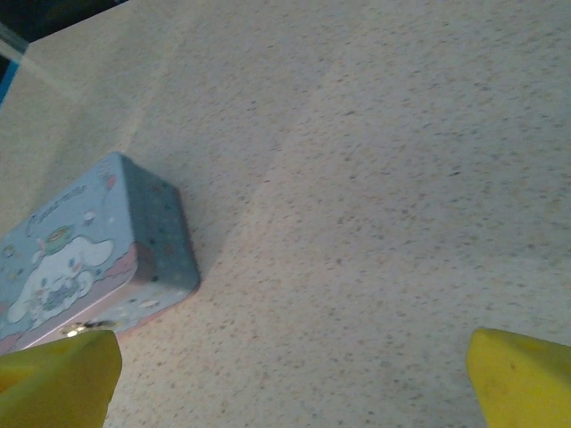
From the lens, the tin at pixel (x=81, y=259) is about 28 centimeters away.
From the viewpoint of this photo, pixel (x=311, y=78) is 33 centimeters away.
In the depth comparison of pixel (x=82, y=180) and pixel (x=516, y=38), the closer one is pixel (x=516, y=38).
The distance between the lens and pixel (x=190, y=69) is 42 centimeters.
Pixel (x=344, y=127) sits 30 centimeters from the camera.
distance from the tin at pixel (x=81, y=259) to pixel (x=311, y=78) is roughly 26 centimeters
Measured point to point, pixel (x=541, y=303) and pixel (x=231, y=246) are 22 centimeters apart.
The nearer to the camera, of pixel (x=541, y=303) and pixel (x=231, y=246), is pixel (x=541, y=303).
